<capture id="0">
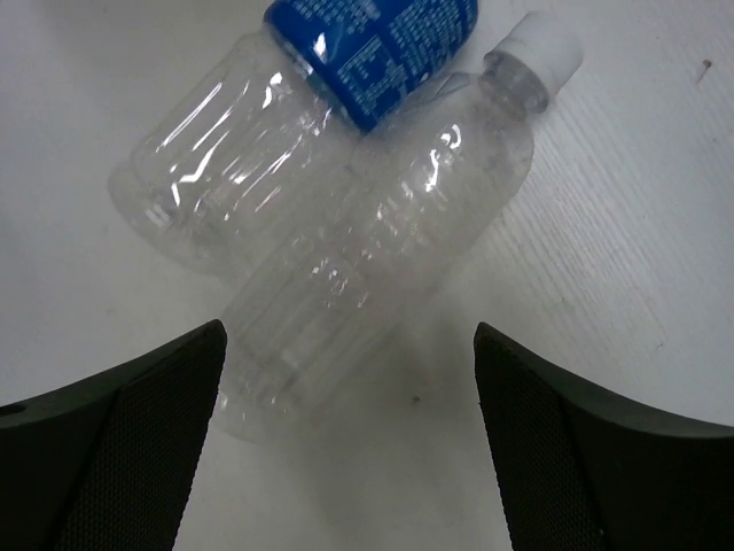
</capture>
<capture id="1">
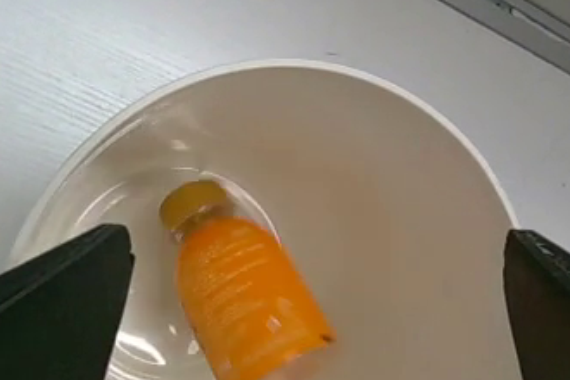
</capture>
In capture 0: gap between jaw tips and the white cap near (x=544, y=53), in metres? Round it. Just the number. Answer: 0.13
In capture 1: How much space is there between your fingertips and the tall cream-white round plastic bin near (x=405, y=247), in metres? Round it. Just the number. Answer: 0.17
